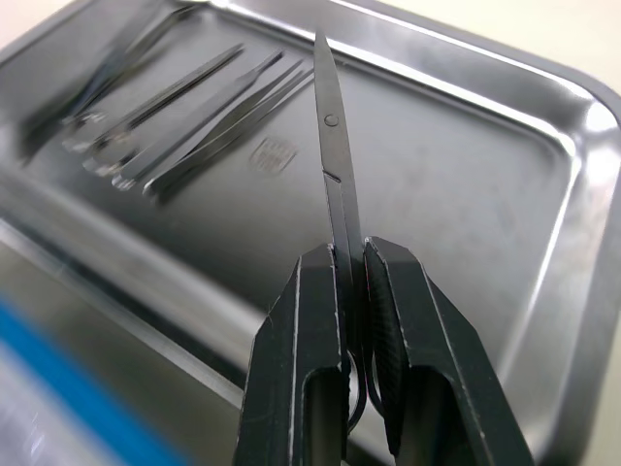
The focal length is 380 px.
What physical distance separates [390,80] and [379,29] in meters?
0.028

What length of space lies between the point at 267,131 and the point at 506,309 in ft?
0.463

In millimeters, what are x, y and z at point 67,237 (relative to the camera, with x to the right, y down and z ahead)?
(-106, 4, 165)

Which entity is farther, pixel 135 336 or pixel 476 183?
pixel 476 183

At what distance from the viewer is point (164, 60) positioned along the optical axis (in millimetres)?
231

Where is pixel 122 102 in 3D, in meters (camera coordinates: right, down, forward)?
(-0.105, -0.071, 0.212)

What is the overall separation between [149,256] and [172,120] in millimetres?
83

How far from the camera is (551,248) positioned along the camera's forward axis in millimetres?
166

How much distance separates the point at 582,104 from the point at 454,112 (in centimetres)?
5.9

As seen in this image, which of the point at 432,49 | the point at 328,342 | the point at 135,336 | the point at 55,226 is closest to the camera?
the point at 328,342

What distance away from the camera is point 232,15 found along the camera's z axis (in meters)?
0.248

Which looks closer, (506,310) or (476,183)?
(506,310)

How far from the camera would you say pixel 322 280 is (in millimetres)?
73

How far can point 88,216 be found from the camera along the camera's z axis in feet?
0.564

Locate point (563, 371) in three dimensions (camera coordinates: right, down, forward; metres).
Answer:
(0.087, 0.049, 0.130)

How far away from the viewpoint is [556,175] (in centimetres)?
18.7

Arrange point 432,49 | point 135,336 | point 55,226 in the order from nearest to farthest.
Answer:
point 135,336 → point 55,226 → point 432,49

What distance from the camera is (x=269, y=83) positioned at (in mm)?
221

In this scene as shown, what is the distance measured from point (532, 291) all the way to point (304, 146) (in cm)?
12.4

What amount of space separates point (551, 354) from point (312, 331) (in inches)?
4.60

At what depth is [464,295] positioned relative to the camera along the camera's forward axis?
0.508ft

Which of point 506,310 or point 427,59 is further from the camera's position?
point 427,59

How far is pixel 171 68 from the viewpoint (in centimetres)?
22.8
